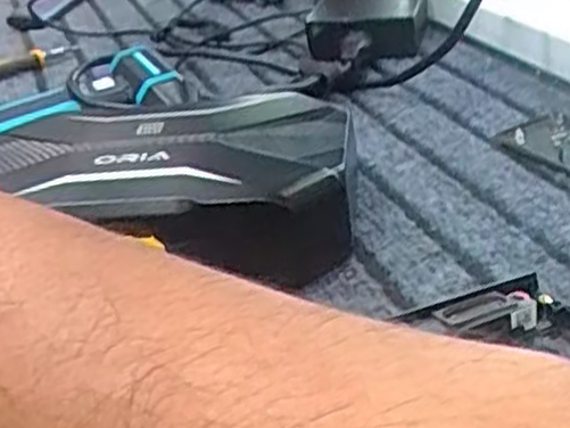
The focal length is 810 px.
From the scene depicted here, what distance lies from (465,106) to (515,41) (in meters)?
0.075

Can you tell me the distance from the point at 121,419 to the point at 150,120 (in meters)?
0.284

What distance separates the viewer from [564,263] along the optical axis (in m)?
0.329

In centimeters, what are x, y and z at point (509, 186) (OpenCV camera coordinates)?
(10.7, -1.3, 38.8)

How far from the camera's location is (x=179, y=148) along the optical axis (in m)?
0.359

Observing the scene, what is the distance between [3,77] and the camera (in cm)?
63.5

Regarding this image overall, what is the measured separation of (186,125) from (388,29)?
22.7cm

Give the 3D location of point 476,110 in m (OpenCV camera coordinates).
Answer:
(0.109, -0.059, 0.463)

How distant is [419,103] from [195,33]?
220 millimetres

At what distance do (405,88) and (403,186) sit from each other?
115 millimetres

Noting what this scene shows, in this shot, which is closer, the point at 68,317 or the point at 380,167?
the point at 68,317

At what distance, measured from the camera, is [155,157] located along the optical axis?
0.354 m

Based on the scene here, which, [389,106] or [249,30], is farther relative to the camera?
[249,30]

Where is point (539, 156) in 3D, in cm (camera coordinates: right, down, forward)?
(12.7, -2.9, 40.4)

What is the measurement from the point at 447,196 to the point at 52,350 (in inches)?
11.18

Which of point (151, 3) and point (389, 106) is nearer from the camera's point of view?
point (389, 106)

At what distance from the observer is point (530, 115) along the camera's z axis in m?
0.447

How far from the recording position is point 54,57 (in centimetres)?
65.3

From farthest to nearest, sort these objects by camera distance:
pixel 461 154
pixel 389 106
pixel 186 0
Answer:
pixel 186 0 → pixel 389 106 → pixel 461 154

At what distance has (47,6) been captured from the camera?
708 millimetres

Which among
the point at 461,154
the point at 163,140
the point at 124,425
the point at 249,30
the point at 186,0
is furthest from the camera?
the point at 186,0

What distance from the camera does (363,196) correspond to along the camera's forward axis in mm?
404

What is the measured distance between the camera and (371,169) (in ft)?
1.380
